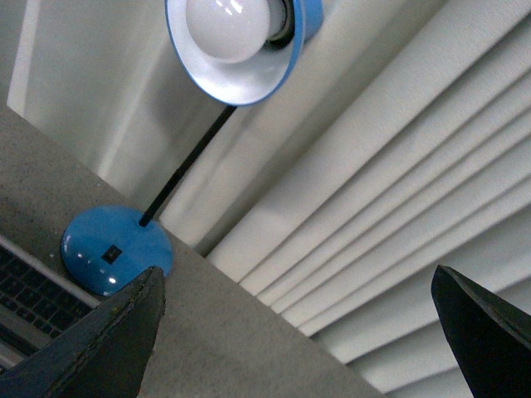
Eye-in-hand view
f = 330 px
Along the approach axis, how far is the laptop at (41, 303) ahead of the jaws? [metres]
0.16

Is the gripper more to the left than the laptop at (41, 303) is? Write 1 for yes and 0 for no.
0

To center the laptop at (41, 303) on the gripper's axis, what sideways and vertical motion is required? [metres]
left: 0.24 / down: 0.19

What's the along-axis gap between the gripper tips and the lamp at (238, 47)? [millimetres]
179

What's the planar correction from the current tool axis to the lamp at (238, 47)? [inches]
left: 1 / up: 2

